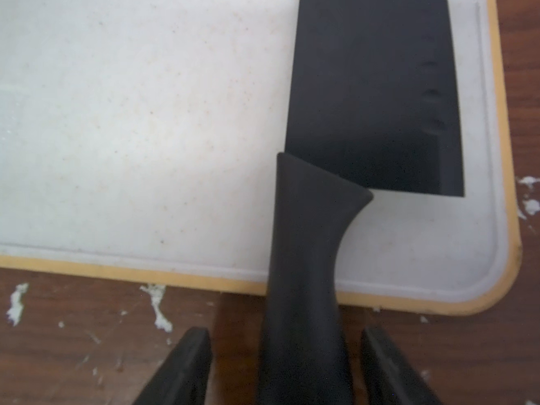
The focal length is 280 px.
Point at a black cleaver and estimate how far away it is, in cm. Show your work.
Location: (374, 120)
Edges: (277, 169), (463, 187)
Size in the image = sqrt((463 - 277)**2 + (187 - 169)**2) = 187 px
Actual size ~ 7.5 cm
Distance = focal length * actual size / size in the image = 280 * 7.5 / 187 = 11.2 cm
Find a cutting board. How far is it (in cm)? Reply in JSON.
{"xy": [88, 141], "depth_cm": 12.3}
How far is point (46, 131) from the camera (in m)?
0.125
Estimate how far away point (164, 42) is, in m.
0.133
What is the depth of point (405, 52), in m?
0.123
